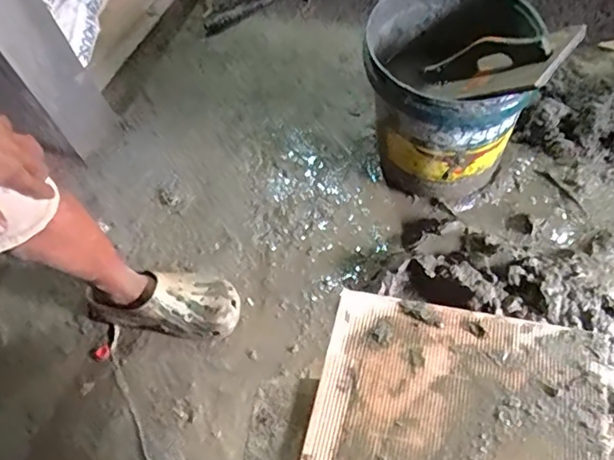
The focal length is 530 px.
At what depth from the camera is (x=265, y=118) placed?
4.193ft

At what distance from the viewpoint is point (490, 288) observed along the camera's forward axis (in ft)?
2.994

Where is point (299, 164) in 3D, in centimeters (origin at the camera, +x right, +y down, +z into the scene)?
(-1.4, -14.8, 120.9)

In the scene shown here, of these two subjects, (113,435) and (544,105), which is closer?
(113,435)

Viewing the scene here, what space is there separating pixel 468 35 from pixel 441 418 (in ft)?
2.439

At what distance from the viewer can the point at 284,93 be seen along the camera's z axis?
1306mm

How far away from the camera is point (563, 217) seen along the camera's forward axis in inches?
41.06

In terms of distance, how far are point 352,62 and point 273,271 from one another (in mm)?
613

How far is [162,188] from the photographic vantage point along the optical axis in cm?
120.6

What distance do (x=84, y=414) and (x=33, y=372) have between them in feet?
0.441

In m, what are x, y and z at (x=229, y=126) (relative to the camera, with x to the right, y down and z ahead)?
(-0.178, -0.242, 1.279)

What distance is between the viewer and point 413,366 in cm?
57.1

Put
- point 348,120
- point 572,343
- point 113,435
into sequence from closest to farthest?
point 572,343 → point 113,435 → point 348,120

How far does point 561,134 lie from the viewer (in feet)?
3.538

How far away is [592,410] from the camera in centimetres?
51.9

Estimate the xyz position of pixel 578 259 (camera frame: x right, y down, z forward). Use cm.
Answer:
(52.2, 5.7, 97.1)

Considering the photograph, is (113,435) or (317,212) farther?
(317,212)

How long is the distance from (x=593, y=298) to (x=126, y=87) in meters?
1.179

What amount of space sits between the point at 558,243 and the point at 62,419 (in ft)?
3.167

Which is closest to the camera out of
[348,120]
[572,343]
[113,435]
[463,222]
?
[572,343]

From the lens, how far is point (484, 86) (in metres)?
0.873

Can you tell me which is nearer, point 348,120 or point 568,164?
point 568,164

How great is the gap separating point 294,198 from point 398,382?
630mm
